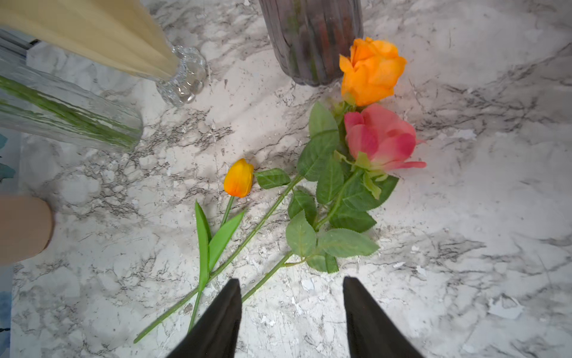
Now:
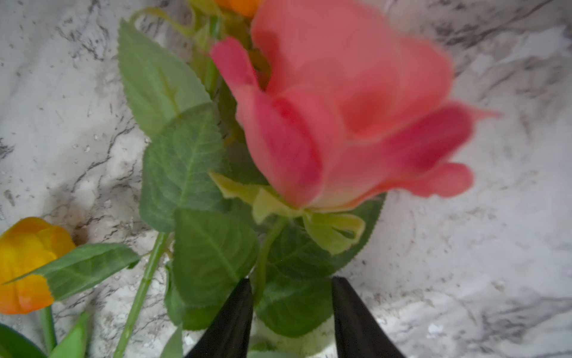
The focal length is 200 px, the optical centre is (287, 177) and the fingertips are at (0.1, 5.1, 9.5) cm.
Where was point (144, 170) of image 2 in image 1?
[307, 147]
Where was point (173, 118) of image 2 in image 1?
[321, 131]
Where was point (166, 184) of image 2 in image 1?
[314, 153]
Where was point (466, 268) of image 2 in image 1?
[432, 219]
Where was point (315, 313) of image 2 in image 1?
[358, 226]
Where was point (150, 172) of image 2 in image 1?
[309, 147]
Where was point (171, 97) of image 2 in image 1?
[322, 124]
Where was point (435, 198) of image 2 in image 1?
[419, 184]
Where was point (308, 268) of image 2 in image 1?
[358, 204]
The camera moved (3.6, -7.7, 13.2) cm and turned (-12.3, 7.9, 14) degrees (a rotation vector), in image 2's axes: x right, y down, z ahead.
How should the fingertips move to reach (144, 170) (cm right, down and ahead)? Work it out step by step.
Match in image 1: (307, 147)
Lens distortion: small
Without the rotation = (307, 147) rotated by (12.3, -7.9, -14) degrees = (266, 101)
Disparity in x = 266 - 144 = 122 px
Pixels from centre = 266 - 287 = -21 px
Depth = (focal length · move right - pixels from centre · move ahead) / disparity = (200 · 3.6 - (-21) · 13.2) / 122 = (720 - (-277.2)) / 122 = 997.2 / 122 = 8.2 cm
Right of the camera = (x - centre x) · depth / focal length = (144 - 287) · 8.2 / 200 = -5.9 cm
Down from the camera = (y - centre y) · depth / focal length = (170 - 177) · 8.2 / 200 = -0.3 cm
From the fingertips = (right, down, depth) - fingertips = (-5.9, -0.3, 8.2) - (0.1, 5.1, 9.5) = (-6.0, -5.4, -1.3) cm
Is that point where the fingertips would close? no
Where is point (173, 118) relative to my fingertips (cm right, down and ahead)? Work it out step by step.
Match in image 1: (321, 131)
Lens distortion: small
Without the rotation = (321, 131) rotated by (12.3, -7.9, -14) degrees = (276, 80)
Disparity in x = 276 - 173 = 103 px
Pixels from centre = 276 - 287 = -11 px
Depth = (focal length · move right - pixels from centre · move ahead) / disparity = (200 · 3.6 - (-11) · 13.2) / 103 = (720 - (-145.2)) / 103 = 865.2 / 103 = 8.4 cm
Right of the camera ≈ -4.8 cm
Down from the camera ≈ -2.3 cm
From the fingertips = (right, down, depth) - fingertips = (-4.8, -2.3, 8.4) - (0.1, 5.1, 9.5) = (-4.9, -7.4, -1.1) cm
Is that point where the fingertips would close? no
